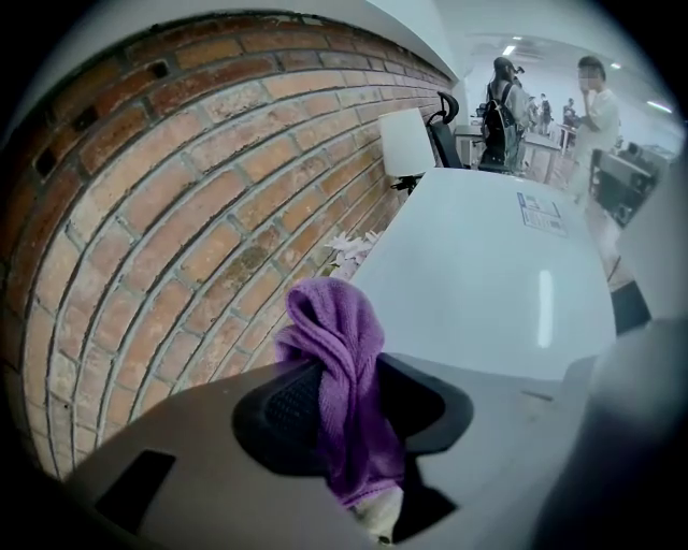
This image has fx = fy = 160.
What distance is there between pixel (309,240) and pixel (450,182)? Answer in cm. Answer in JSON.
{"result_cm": 31}
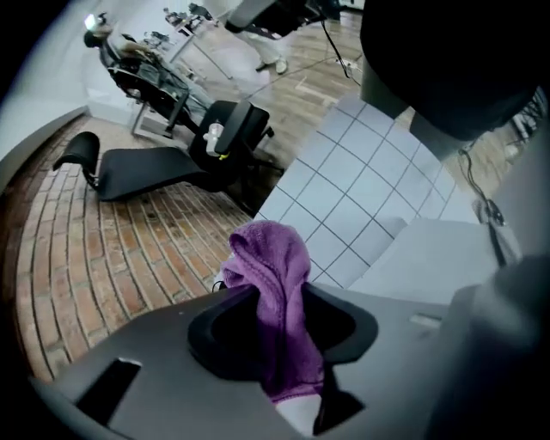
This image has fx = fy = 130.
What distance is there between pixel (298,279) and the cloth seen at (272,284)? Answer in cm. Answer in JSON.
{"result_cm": 2}
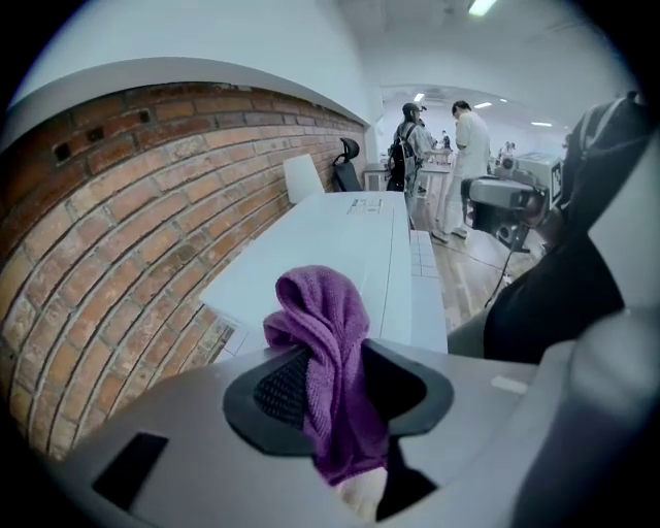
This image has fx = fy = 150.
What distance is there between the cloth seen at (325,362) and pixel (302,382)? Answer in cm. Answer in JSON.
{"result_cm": 2}
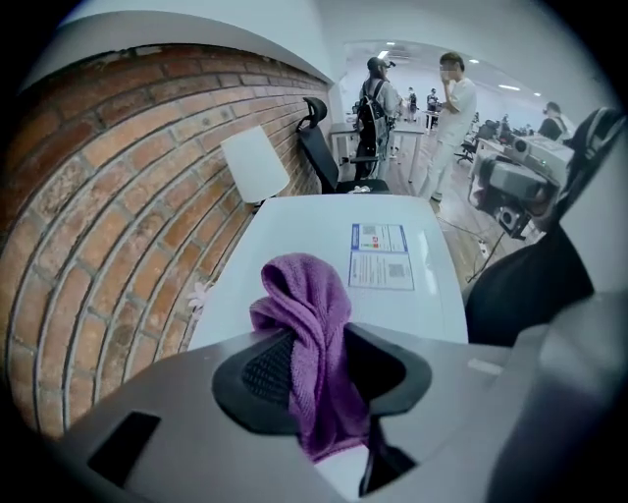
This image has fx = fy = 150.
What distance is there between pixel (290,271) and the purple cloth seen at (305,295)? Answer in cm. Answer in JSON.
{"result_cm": 2}
